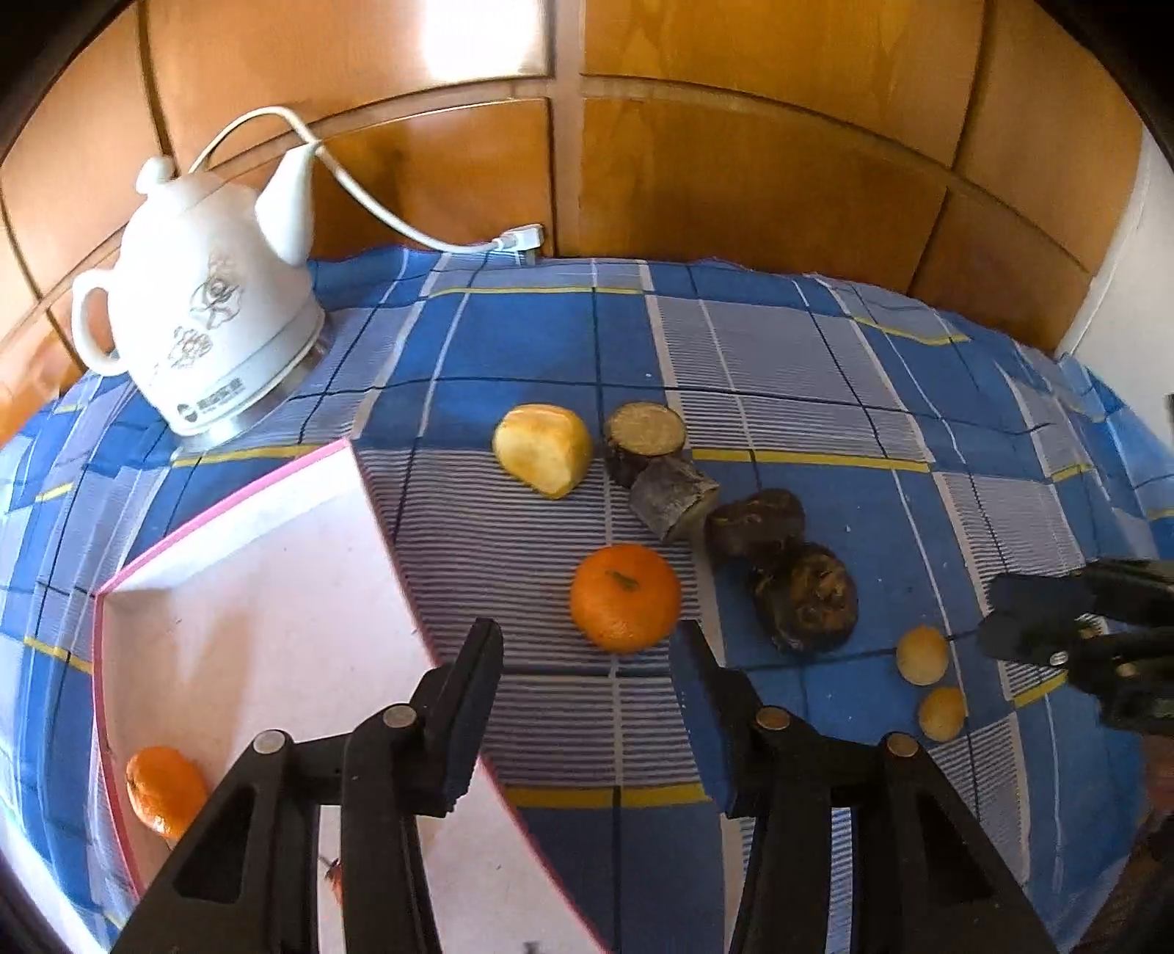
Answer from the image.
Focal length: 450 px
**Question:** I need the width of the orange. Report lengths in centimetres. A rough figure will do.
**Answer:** 4

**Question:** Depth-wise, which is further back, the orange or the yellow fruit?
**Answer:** yellow fruit

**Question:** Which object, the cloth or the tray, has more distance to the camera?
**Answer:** cloth

